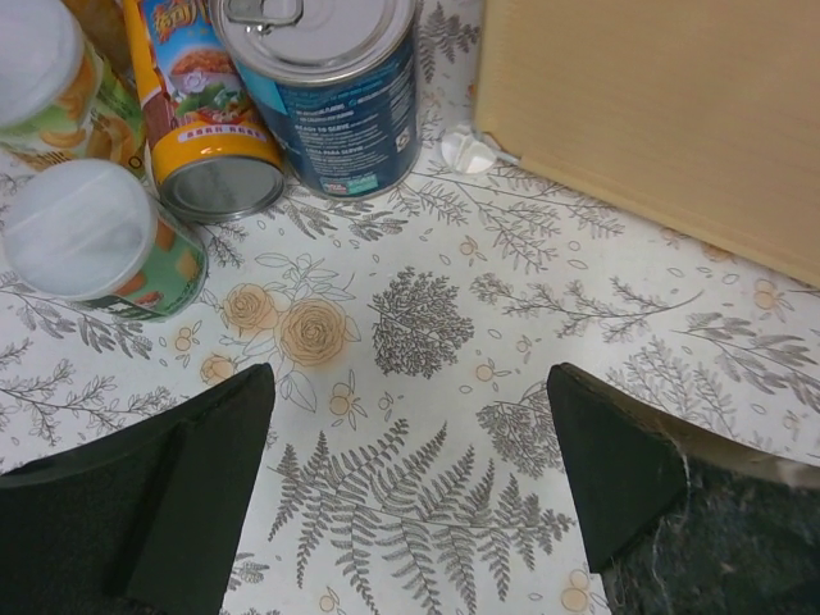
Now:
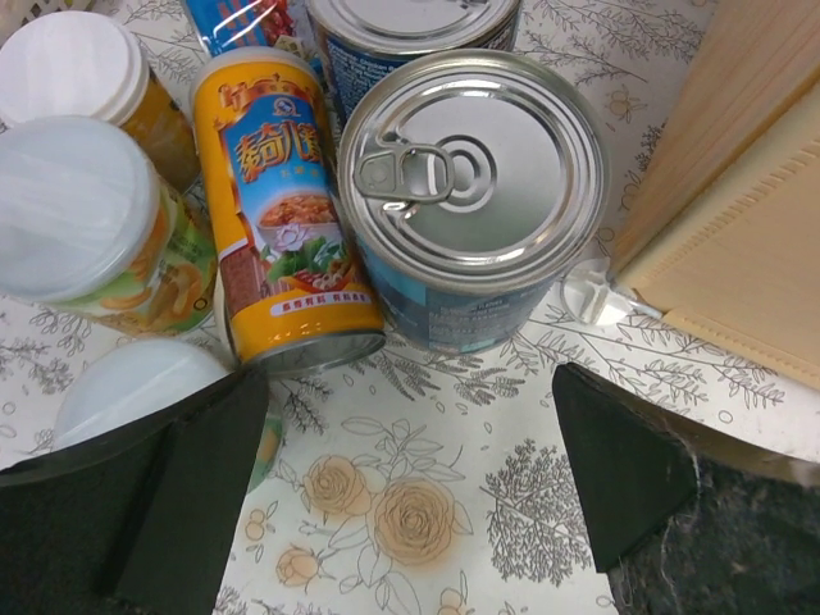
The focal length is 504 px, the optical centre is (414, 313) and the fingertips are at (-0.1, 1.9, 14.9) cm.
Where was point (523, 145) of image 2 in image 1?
out of view
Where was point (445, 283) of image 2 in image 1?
[291, 80]
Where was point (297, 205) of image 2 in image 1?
[201, 58]
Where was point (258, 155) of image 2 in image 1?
[169, 19]
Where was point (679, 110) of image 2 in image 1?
out of view
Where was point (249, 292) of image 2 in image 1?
[162, 128]
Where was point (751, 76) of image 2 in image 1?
out of view
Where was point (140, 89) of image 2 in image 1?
out of view
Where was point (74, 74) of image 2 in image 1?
out of view
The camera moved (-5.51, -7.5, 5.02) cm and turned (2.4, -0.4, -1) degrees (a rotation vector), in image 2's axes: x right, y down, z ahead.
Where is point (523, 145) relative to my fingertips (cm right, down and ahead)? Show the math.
Same point in image 1: out of view, so can't triangulate
Depth by eye ≈ 15.9 cm
Right of the camera = (x − centre x) × depth / focal length = (523 − 414) × 15.9 / 504 = 3.4 cm
Down from the camera = (y − centre y) × depth / focal length = (145 − 313) × 15.9 / 504 = -5.3 cm
Offset = (right, down, depth) − fingertips = (3.4, -5.3, 15.9) − (-0.1, 1.9, 14.9) = (3.5, -7.2, 1.0) cm
Between the fingers? no
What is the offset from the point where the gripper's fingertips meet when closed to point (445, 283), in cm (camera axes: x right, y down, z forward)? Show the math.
Same point in image 1: (291, 80)
Lens distortion: small
Without the rotation = (291, 80) rotated by (-2.4, 0.4, 1) degrees = (301, 103)
Shift in y = 103 − 283 = -180 px
Pixels from centre = 103 − 313 = -210 px
Depth = (focal length × move down − pixels from centre × move ahead) / shift = (504 × (-7.5) − (-210) × 5.02) / (-180) = (-3780 − (-1054.2)) / (-180) = -2725.8 / (-180) = 15.1 cm
Right of the camera = (x − centre x) × depth / focal length = (445 − 414) × 15.1 / 504 = 0.9 cm
Down from the camera = (y − centre y) × depth / focal length = (283 − 313) × 15.1 / 504 = -0.9 cm
Offset = (right, down, depth) − fingertips = (0.9, -0.9, 15.1) − (-0.1, 1.9, 14.9) = (1.0, -2.8, 0.2) cm
Between the fingers? no
